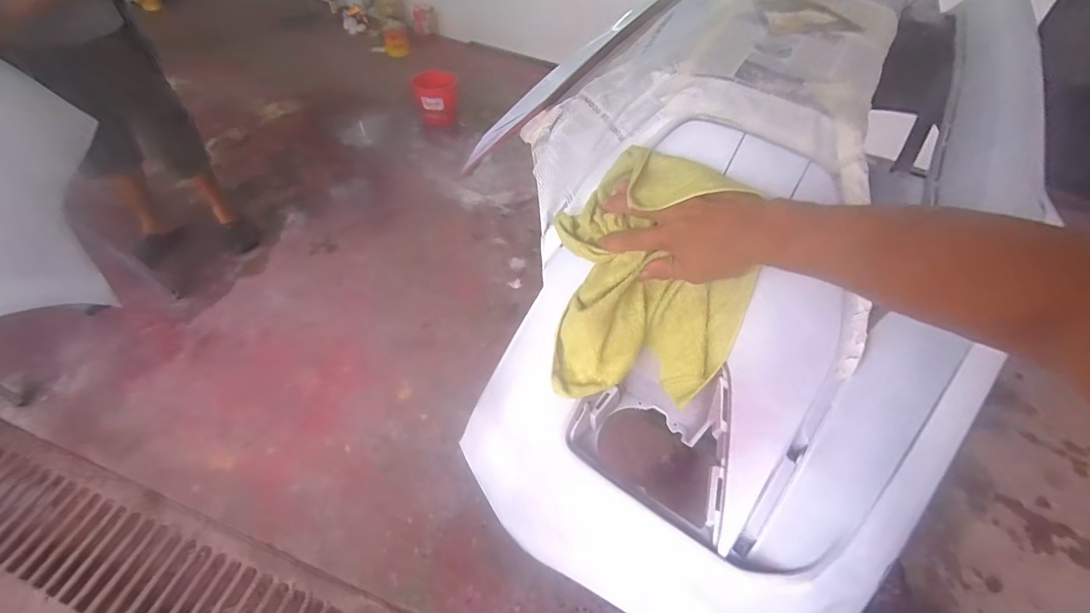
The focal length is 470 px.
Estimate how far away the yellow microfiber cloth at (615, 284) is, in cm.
50.7
